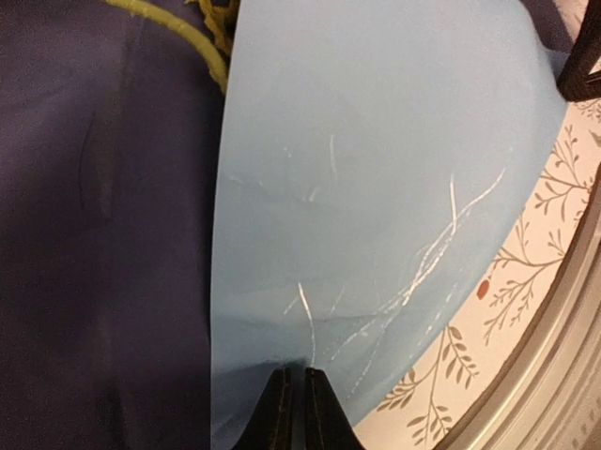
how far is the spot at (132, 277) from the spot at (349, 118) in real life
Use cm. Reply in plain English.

The direct distance between the spot at (349, 118) and the spot at (132, 277) works out to 8.6 centimetres.

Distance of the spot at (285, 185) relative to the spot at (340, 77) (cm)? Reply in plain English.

The spot at (340, 77) and the spot at (285, 185) sit about 4.4 centimetres from each other.

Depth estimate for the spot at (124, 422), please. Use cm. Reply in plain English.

The camera sees the spot at (124, 422) at a depth of 8.2 centimetres.

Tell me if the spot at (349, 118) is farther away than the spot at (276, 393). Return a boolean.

True

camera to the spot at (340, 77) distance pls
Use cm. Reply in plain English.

The distance from the camera to the spot at (340, 77) is 10.3 centimetres.

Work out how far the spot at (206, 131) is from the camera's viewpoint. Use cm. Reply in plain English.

Relative to the camera, the spot at (206, 131) sits at a depth of 9.6 centimetres.

